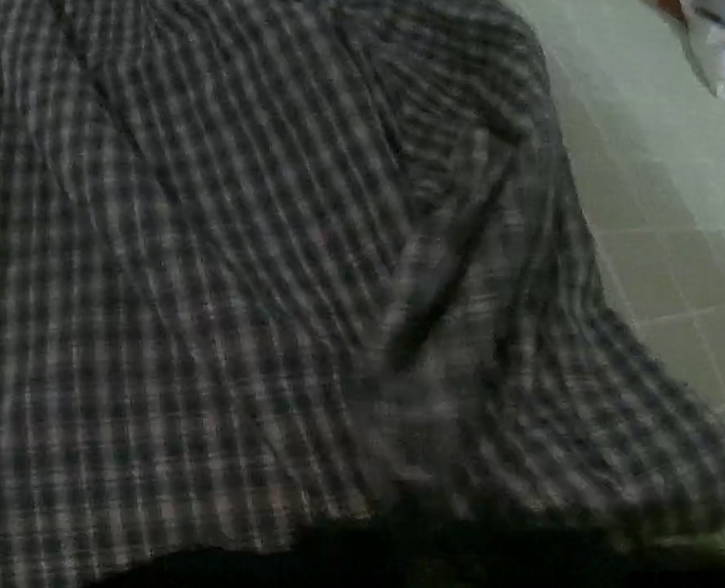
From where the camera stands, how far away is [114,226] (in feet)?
0.641

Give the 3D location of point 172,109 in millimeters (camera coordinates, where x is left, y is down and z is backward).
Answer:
(76, -73, -229)

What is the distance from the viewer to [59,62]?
21.8 cm

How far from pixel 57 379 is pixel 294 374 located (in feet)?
0.247

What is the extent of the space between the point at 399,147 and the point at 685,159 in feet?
0.601

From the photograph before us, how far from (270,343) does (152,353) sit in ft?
0.124

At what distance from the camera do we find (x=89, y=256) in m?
0.194

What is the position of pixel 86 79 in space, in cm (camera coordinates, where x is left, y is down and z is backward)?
(11.2, -8.7, -22.0)

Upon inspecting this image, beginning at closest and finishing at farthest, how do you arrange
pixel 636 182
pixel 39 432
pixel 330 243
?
pixel 39 432 → pixel 330 243 → pixel 636 182

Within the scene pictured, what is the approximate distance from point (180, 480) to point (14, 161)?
135mm

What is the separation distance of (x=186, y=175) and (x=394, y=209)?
3.01 inches

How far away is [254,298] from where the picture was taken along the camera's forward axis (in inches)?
7.66

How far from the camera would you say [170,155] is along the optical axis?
0.218m

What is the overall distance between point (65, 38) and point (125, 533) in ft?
0.666

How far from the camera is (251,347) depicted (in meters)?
0.184

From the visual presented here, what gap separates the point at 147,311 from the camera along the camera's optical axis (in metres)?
0.189

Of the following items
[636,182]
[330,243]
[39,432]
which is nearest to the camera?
[39,432]

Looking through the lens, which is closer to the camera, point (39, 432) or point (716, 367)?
point (39, 432)

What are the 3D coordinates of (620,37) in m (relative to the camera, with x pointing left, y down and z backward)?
(-0.167, -0.178, -0.364)

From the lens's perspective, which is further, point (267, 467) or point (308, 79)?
point (308, 79)

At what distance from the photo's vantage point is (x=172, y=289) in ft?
0.621

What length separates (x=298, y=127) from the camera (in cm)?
23.1
